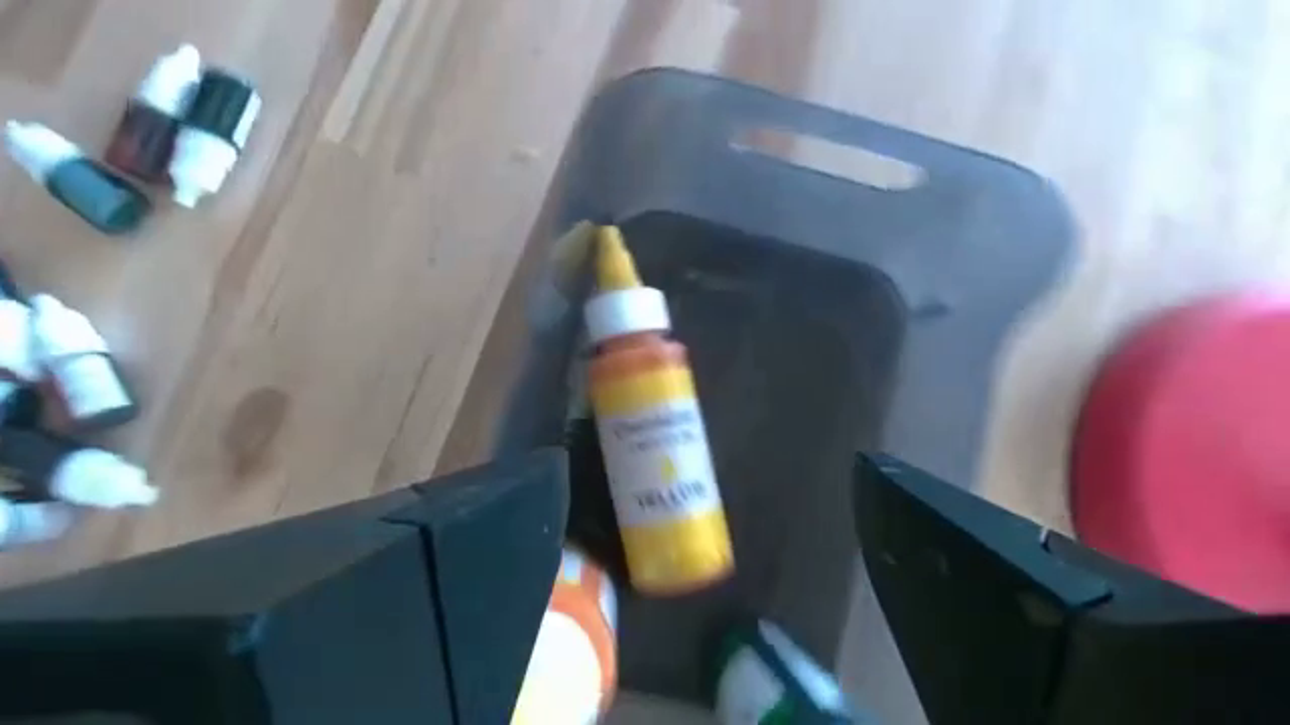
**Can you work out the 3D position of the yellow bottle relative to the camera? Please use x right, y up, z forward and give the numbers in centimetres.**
(0.0, -3.1, 20.4)

